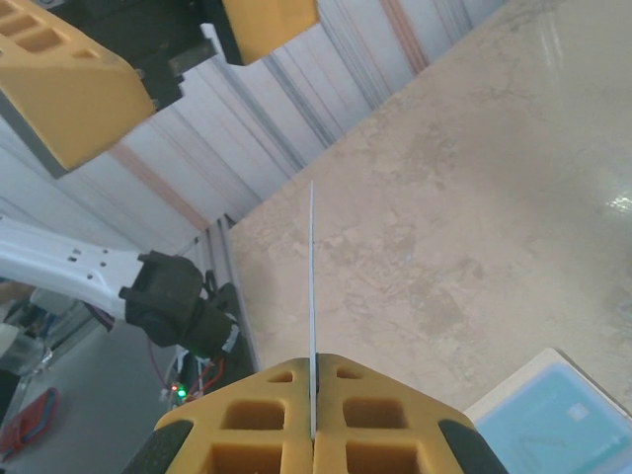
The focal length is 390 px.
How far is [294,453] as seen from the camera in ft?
0.18

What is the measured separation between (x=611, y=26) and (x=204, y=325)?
0.61m

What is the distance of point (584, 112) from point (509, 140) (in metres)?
0.08

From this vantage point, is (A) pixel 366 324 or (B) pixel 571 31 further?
(B) pixel 571 31

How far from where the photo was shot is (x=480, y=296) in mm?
350

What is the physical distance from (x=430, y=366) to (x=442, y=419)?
29.7 cm

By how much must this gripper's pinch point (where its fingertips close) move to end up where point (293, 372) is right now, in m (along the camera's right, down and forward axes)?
(-0.005, -0.005, -0.012)

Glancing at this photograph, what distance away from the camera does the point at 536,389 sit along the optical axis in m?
0.28

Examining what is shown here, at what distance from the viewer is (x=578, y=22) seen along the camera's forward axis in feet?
1.70

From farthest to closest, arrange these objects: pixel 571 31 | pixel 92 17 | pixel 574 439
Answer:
1. pixel 571 31
2. pixel 574 439
3. pixel 92 17

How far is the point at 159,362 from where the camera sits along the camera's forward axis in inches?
22.86

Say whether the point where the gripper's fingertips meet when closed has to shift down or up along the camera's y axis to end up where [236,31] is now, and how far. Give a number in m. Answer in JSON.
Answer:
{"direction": "up", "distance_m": 0.132}

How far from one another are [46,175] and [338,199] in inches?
19.28

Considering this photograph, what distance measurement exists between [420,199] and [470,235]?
0.10m

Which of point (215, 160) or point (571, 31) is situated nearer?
point (571, 31)

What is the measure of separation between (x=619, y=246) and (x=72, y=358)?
88.7cm

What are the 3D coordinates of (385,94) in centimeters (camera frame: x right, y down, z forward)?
(13.9, -27.1, 75.0)

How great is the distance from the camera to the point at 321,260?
0.51 metres

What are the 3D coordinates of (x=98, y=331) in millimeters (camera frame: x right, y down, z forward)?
(-432, 194, 775)

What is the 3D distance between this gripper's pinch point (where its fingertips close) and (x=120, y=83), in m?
0.10

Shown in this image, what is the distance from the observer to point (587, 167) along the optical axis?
0.37m

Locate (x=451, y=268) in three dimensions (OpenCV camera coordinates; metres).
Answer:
(0.138, 0.033, 0.387)

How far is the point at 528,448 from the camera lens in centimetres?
25.6

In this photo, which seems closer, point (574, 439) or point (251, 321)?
point (574, 439)

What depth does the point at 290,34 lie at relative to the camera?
0.539ft

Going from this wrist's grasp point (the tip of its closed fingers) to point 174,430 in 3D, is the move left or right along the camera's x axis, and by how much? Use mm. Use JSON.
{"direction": "left", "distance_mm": 23}

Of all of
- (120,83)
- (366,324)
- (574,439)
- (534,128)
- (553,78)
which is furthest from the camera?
(553,78)
